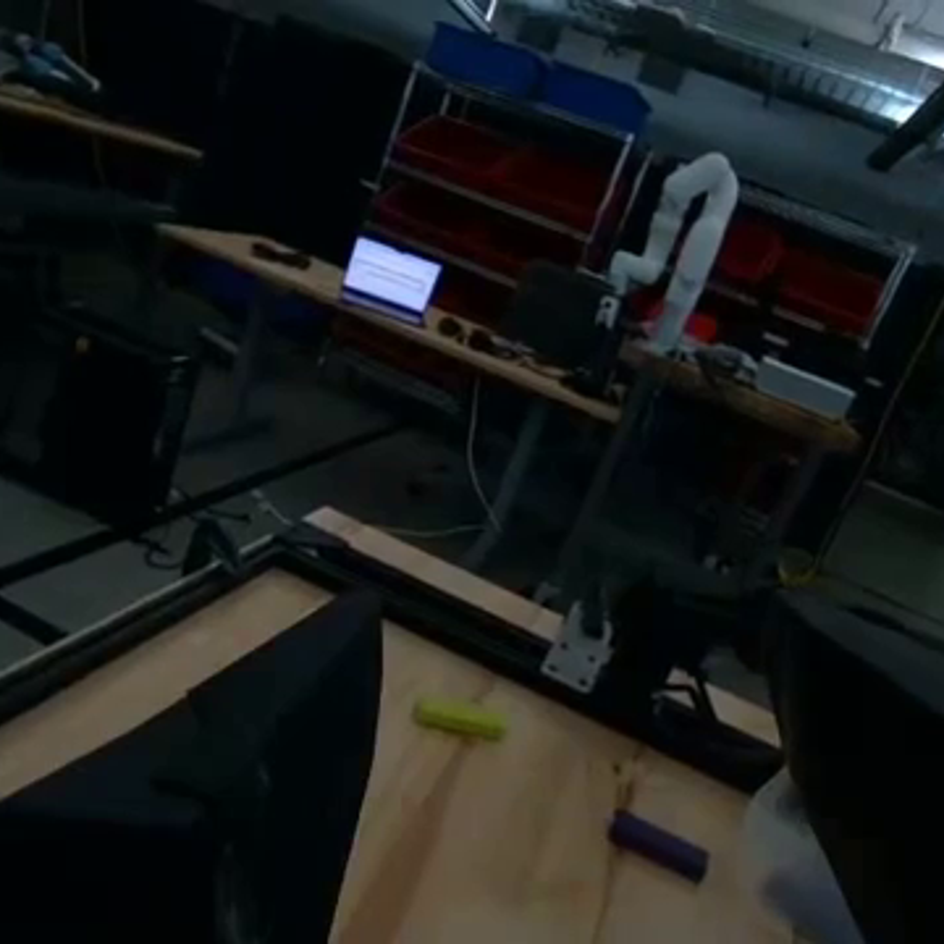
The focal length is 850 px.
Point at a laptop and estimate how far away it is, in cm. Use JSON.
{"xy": [389, 274], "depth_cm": 293.2}
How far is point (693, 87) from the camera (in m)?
4.805
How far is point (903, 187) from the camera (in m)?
4.771
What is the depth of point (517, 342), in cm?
317.6
